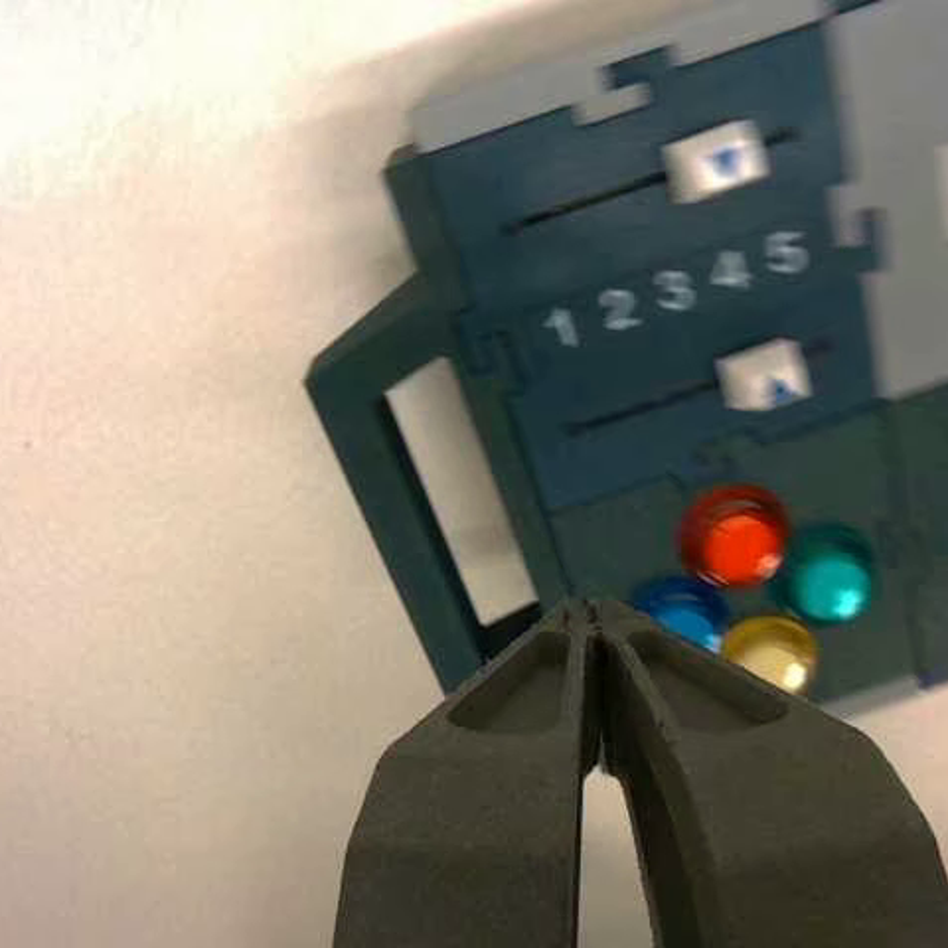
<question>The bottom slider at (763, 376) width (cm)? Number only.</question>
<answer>2.5</answer>
